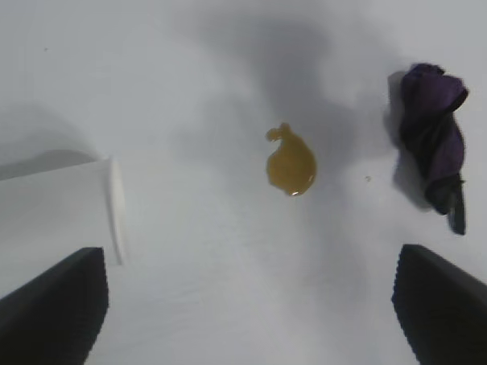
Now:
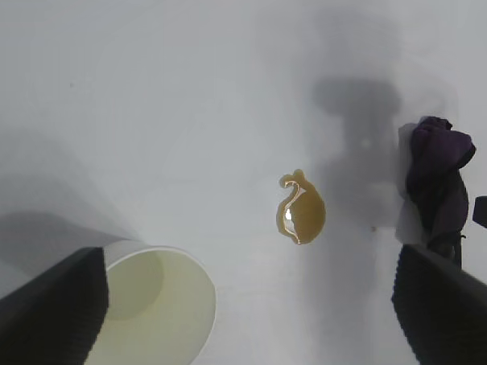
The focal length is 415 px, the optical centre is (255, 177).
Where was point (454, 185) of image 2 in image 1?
[448, 129]
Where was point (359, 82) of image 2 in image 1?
[343, 30]
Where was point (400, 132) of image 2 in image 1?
[390, 80]
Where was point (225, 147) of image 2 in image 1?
[208, 103]
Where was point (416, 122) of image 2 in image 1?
[406, 70]
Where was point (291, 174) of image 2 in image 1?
[277, 127]
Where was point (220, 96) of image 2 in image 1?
[199, 53]
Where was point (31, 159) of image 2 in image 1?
[18, 122]
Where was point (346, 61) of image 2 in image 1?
[328, 10]
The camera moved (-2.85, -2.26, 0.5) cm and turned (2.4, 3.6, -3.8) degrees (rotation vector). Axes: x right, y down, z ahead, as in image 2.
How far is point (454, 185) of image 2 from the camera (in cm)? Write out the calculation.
Match in image 1: (448, 129)
Lens distortion: small
Corrected for the turn = (448, 129) rotated by (-2.4, -3.6, 3.8) degrees = (419, 159)
Parallax in x = 419 - 454 = -35 px
Pixels from centre = 419 - 255 = 164 px
Depth = (focal length × move right - pixels from centre × move ahead) / parallax = (415 × (-2.85) - 164 × 0.5) / (-35) = (-1182.75 - 82) / (-35) = -1264.75 / (-35) = 36.1 cm
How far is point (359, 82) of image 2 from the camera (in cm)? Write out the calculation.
Match in image 1: (343, 30)
Lens distortion: small
Corrected for the turn = (343, 30) rotated by (-2.4, -3.6, 3.8) degrees = (324, 56)
Parallax in x = 324 - 359 = -35 px
Pixels from centre = 324 - 255 = 69 px
Depth = (focal length × move right - pixels from centre × move ahead) / parallax = (415 × (-2.85) - 69 × 0.5) / (-35) = (-1182.75 - 34.5) / (-35) = -1217.25 / (-35) = 34.8 cm
